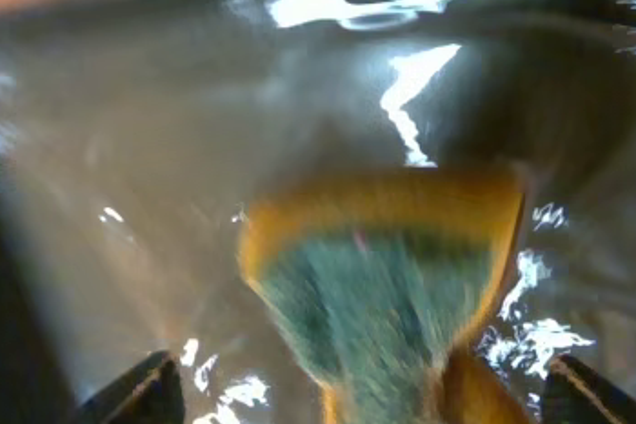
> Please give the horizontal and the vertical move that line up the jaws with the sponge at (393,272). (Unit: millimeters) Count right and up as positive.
(6, 12)
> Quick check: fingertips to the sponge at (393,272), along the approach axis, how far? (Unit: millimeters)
15
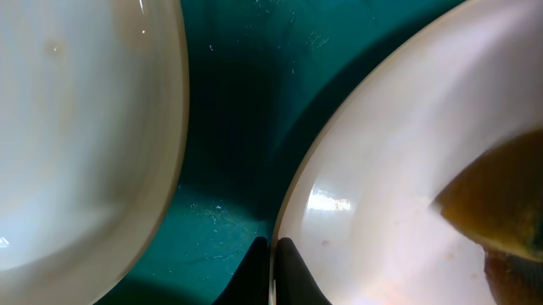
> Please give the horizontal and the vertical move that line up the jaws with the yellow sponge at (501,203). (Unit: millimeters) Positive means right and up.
(87, 10)
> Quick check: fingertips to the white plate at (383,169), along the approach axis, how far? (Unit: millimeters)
19
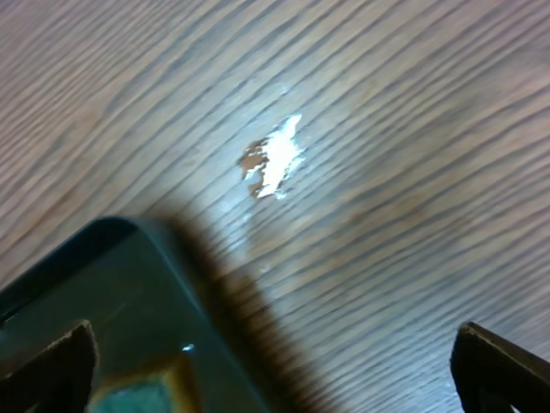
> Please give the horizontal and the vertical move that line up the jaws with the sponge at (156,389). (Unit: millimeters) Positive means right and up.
(-60, -95)
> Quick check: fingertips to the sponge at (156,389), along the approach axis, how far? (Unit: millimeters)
62
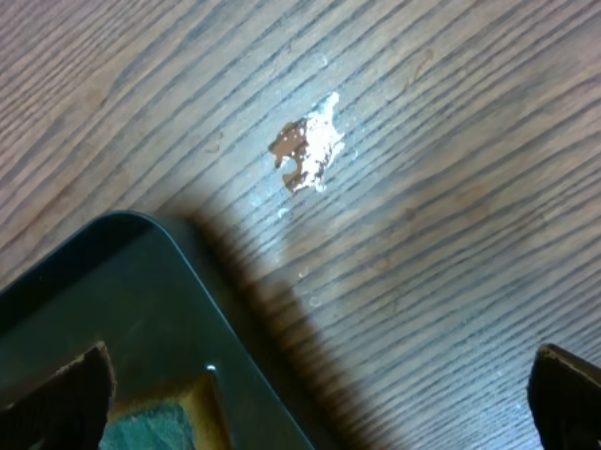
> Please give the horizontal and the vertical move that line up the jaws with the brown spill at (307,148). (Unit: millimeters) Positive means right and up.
(-6, 12)
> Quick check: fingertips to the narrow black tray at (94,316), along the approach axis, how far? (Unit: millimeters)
105
